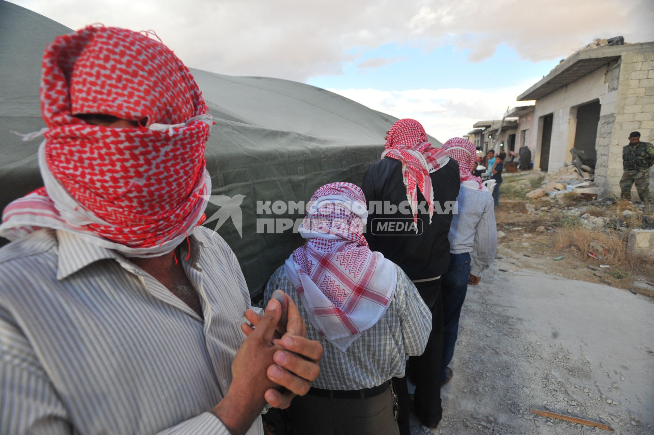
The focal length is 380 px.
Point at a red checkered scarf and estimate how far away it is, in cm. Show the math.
Pixel: (340, 266)
Edge pixels: (329, 184), (346, 349)
Size in pixels = √((346 − 329)² + (349 − 184)²) = 166 px
True size ≈ 60.1 cm
Depth = focal length × true size ÷ size in pixels = 380 × 60.1 ÷ 166 = 137.6 cm
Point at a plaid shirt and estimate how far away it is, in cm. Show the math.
Pixel: (372, 342)
Edge pixels: (266, 303), (428, 337)
Size in pixels = √((428 − 266)² + (337 − 303)²) = 166 px
True size ≈ 60.5 cm
Depth = focal length × true size ÷ size in pixels = 380 × 60.5 ÷ 166 = 138.5 cm
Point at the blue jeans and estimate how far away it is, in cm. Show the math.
Pixel: (452, 303)
Edge pixels: (443, 380), (462, 253)
Size in pixels = √((462 − 443)² + (380 − 253)²) = 128 px
True size ≈ 74.8 cm
Depth = focal length × true size ÷ size in pixels = 380 × 74.8 ÷ 128 = 222.1 cm
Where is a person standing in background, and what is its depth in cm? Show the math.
Pixel: (417, 249)
Edge pixels: (408, 119), (427, 424)
Size in pixels = √((427 − 408)² + (424 − 119)²) = 306 px
True size ≈ 158.1 cm
Depth = focal length × true size ÷ size in pixels = 380 × 158.1 ÷ 306 = 196.3 cm
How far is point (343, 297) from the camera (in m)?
1.343
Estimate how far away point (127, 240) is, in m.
0.852
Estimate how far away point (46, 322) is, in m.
0.740
